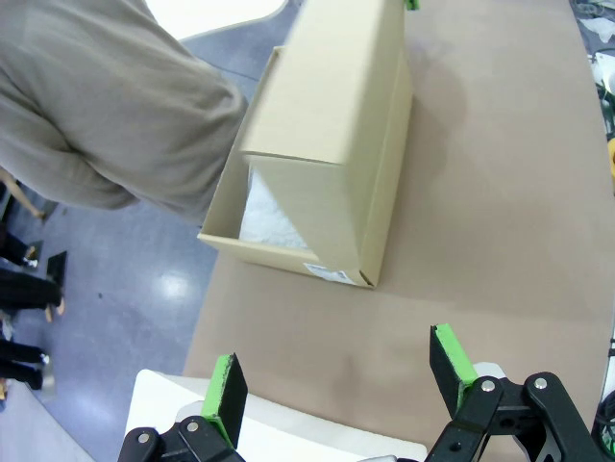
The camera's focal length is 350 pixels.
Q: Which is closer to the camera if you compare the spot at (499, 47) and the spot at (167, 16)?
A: The spot at (499, 47)
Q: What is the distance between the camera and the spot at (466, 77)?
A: 50.9 cm
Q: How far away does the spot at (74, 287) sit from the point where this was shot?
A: 217.1 cm
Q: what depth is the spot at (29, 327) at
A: 230.2 cm
